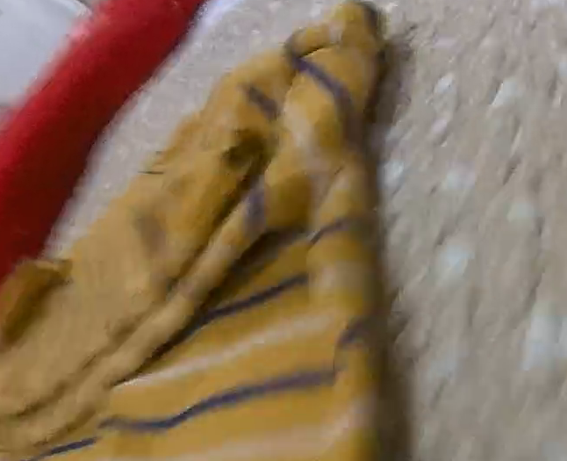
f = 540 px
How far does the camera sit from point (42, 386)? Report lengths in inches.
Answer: About 13.6 in.
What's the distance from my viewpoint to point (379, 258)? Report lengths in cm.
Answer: Looks like 17.2 cm.
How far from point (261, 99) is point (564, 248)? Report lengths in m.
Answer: 0.185 m or so.
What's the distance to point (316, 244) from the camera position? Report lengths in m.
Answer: Maybe 0.180 m.
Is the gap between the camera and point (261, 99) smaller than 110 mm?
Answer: no
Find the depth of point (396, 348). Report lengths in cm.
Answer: Somewhere near 14.5 cm.
